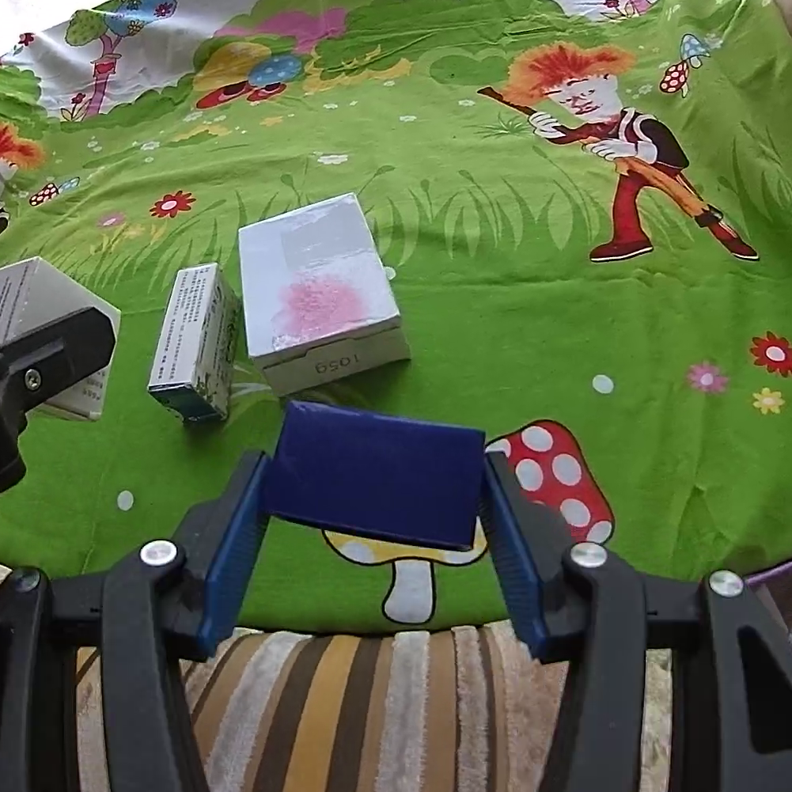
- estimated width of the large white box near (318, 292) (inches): 2.6
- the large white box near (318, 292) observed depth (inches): 8.3
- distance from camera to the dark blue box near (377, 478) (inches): 4.1
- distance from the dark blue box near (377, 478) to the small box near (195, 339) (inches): 5.4
